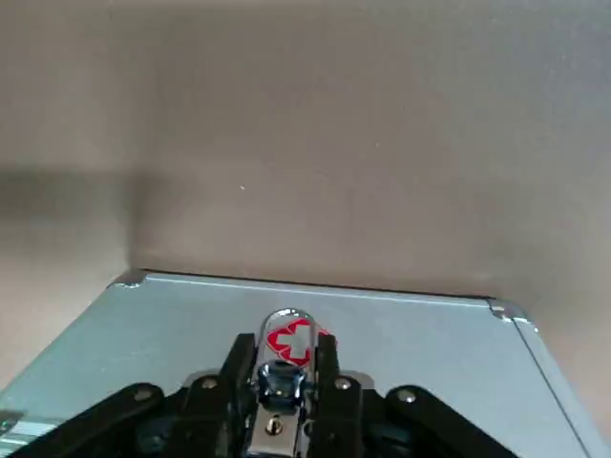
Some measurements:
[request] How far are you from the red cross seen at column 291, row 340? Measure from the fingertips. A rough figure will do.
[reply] Estimated at 0.01m.
